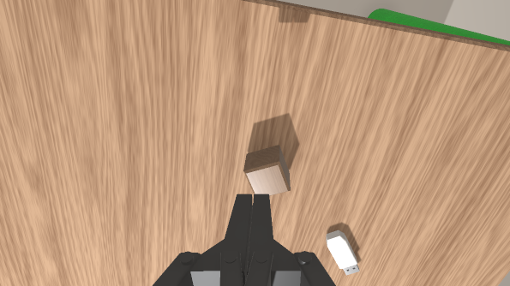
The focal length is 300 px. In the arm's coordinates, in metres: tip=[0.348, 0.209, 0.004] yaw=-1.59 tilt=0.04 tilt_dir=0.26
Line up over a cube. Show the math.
Cube: at (267, 171)
Going straight down, the gripper lands at: (260, 133)
Error right in the image: about 0.005 m
Error up in the image: about -0.014 m
Image right, in the arm's axes = (cos(yaw), sin(yaw)) = (cos(-1.59), sin(-1.59)) = (-0.019, -1.000)
Image up, in the arm's axes = (-sin(yaw), cos(yaw)) = (1.000, -0.019)
Move = error right * image right + error up * image up = 0.005 * (-0.019, -1.000) + (-0.014) * (1.000, -0.019) = (-0.014, -0.005) m
New position = tip + move = (0.348, 0.209) + (-0.014, -0.005) = (0.334, 0.204) m
Length of the move = sqrt((-0.014)^2 + (-0.005)^2) = 0.015 m
Lined up to begin with (within 0.02 m)? 0.015 < 0.02, so yes
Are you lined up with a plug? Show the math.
Plug: at (342, 252)
Going straight down, the gripper lands at: (260, 133)
Error right in the image: about 0.063 m
Error up in the image: about -0.102 m
Image right, in the arm's axes = (cos(yaw), sin(yaw)) = (cos(-1.59), sin(-1.59)) = (-0.019, -1.000)
Image up, in the arm's axes = (-sin(yaw), cos(yaw)) = (1.000, -0.019)
Move = error right * image right + error up * image up = 0.063 * (-0.019, -1.000) + (-0.102) * (1.000, -0.019) = (-0.103, -0.061) m
New position = tip + move = (0.348, 0.209) + (-0.103, -0.061) = (0.245, 0.148) m
Length of the move = sqrt((-0.103)^2 + (-0.061)^2) = 0.120 m
Lined up (within 0.02 m)? 0.120 >= 0.02, so no
